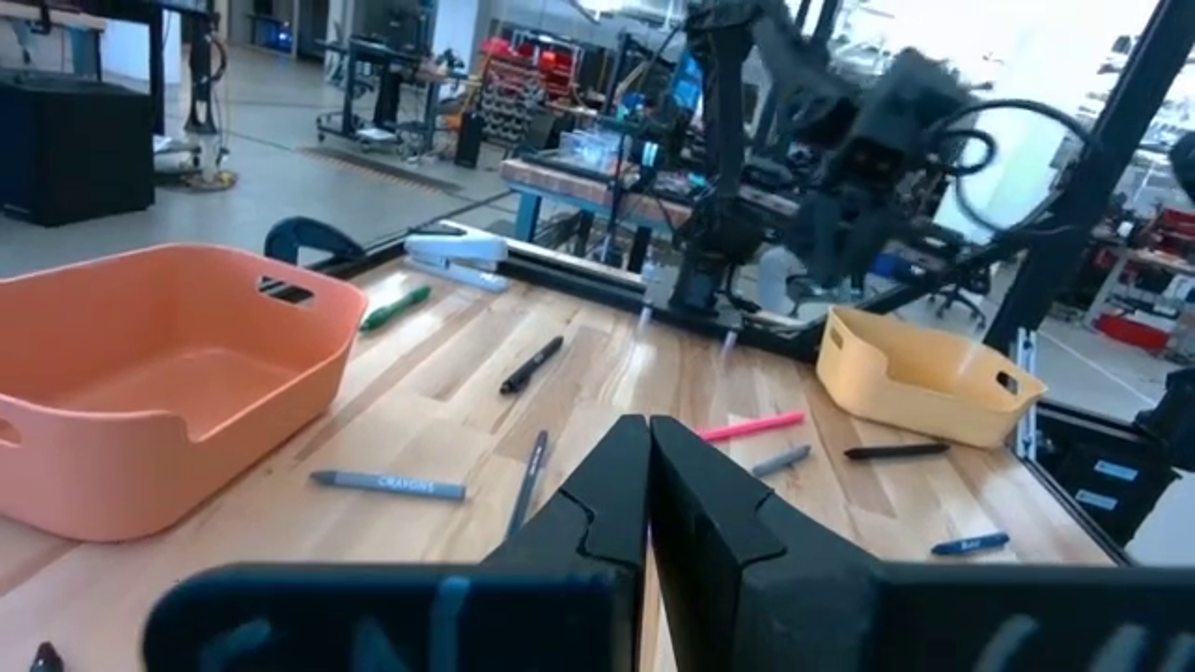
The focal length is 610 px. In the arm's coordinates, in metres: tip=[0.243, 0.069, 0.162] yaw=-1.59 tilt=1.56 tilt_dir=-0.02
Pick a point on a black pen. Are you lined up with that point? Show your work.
Black pen: pixel (512, 385)
Going straight down, the gripper lands: below the picture
Gap right in the picture: about -0.047 m
Gap up in the picture: about 0.360 m
Picture right, in the arm's axes = (cos(yaw), sin(yaw)) = (cos(-1.59), sin(-1.59)) = (-0.019, -1.000)
Picture up, in the arm's axes = (-sin(yaw), cos(yaw)) = (1.000, -0.019)
Move = gap right * picture right + gap up * picture up = -0.047 * (-0.019, -1.000) + 0.360 * (1.000, -0.019) = (0.361, 0.040) m
Goal = tip + move = (0.243, 0.069) + (0.361, 0.040) = (0.604, 0.109) m
Length of the move = sqrt(0.361^2 + 0.040^2) = 0.363 m
Lined up (within 0.02 m)? 0.363 >= 0.02, so no
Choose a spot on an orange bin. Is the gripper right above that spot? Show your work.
Orange bin: pixel (172, 370)
Going straight down, the gripper lands: below the picture
Gap right in the picture: about -0.266 m
Gap up in the picture: about 0.272 m
Picture right, in the arm's axes = (cos(yaw), sin(yaw)) = (cos(-1.59), sin(-1.59)) = (-0.019, -1.000)
Picture up, in the arm's axes = (-sin(yaw), cos(yaw)) = (1.000, -0.019)
Move = gap right * picture right + gap up * picture up = -0.266 * (-0.019, -1.000) + 0.272 * (1.000, -0.019) = (0.277, 0.261) m
Goal = tip + move = (0.243, 0.069) + (0.277, 0.261) = (0.520, 0.330) m
Length of the move = sqrt(0.277^2 + 0.261^2) = 0.381 m
Lined up (within 0.02 m)? 0.381 >= 0.02, so no
